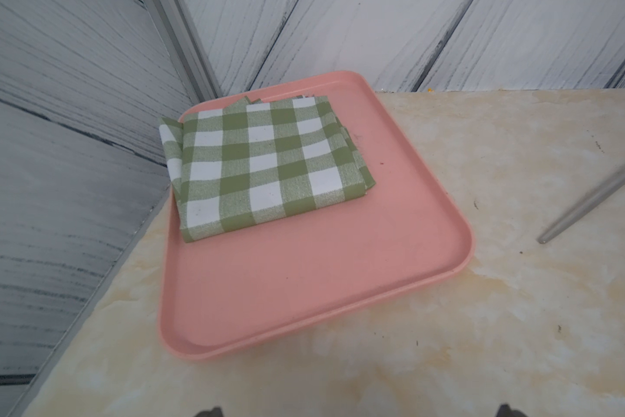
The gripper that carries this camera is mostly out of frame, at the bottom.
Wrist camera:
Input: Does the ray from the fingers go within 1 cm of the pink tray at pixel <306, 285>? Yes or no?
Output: No
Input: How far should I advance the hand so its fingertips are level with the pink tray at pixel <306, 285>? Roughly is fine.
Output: 11 cm
